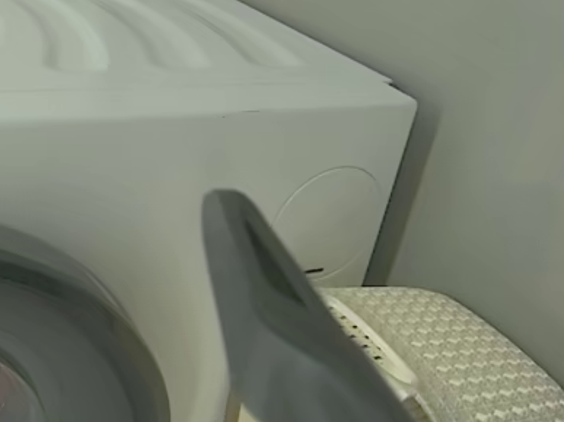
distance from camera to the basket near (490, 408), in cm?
52 cm
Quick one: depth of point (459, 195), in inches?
24 in
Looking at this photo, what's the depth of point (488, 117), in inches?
23 in
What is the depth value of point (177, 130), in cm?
51 cm
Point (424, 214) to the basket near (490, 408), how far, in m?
0.18 m
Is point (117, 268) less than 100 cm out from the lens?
yes
